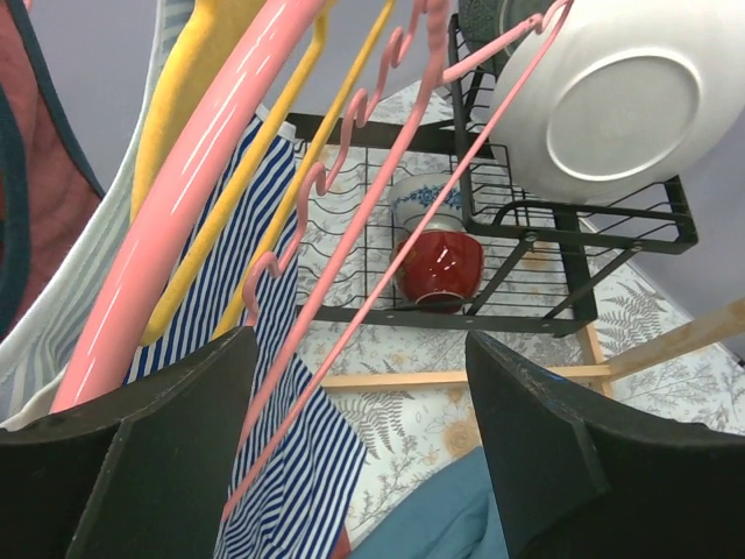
Input: which way sideways does the red bowl located at (440, 270) need to go in the picture to line up with the gripper?
A: left
B: right
Output: A
Input: Looking at the image, is the fabric located at (448, 518) to the left or to the right of the gripper's fingertips?
A: left
B: right
Output: B
Input: Does 2cm of forward motion overshoot the fabric located at (448, 518), in terms of where the gripper's fingertips end up?
A: Yes
B: No
Output: B
Input: Starting from the red bowl located at (440, 270), which way in the image do you go to reach the fabric located at (448, 518): up or down?
A: up
B: down
Output: B
